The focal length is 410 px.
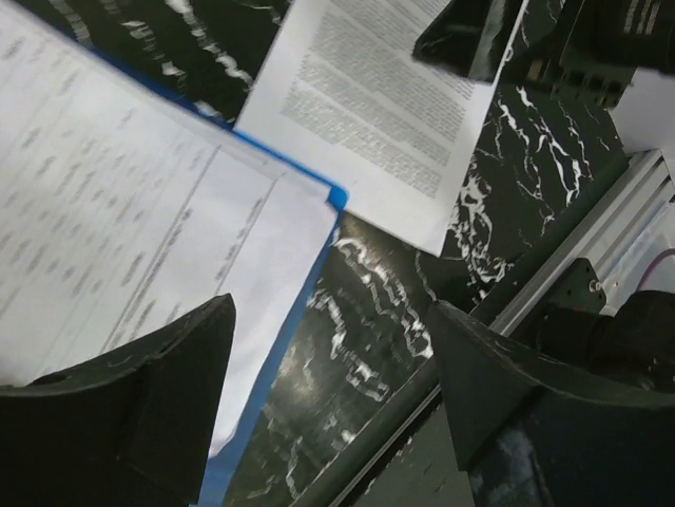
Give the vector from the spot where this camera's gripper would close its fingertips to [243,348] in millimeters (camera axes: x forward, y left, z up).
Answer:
(154, 69, -48)

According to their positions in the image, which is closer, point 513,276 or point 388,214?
point 388,214

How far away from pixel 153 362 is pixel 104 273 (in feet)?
0.703

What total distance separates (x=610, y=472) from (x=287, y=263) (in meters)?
0.275

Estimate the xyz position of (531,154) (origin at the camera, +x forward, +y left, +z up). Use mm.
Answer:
(438, -206, 110)

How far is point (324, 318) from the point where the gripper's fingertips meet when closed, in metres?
0.191

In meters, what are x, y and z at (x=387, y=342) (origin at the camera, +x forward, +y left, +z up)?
(0.364, -0.043, -0.075)

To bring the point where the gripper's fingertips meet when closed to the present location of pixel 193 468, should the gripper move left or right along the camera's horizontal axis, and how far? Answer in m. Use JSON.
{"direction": "left", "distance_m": 0.037}

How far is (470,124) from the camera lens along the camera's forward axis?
40.2 cm

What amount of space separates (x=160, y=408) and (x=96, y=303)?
0.213 metres

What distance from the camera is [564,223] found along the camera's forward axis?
0.467 metres

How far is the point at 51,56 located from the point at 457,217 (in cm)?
33.7

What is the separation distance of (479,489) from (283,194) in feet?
0.832

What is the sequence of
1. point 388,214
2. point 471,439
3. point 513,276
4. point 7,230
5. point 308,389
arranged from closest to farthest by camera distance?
point 471,439 → point 7,230 → point 308,389 → point 388,214 → point 513,276

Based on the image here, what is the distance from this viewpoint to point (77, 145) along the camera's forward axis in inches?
10.21

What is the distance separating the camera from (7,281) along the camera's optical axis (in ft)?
0.802

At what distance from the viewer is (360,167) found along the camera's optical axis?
349mm

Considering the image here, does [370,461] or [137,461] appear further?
[370,461]

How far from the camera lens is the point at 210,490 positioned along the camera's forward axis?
0.971ft

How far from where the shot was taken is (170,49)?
28.4cm

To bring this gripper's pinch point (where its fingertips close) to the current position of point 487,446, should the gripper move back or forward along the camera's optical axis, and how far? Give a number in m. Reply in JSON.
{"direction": "back", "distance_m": 0.053}

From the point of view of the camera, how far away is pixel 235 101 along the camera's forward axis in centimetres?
30.4

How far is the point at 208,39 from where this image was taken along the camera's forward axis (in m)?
0.295

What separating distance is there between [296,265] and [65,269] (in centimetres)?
15.4

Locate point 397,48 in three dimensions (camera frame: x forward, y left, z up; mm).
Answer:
(364, -52, 186)

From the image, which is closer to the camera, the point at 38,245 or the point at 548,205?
the point at 38,245

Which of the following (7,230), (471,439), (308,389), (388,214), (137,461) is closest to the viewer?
(137,461)
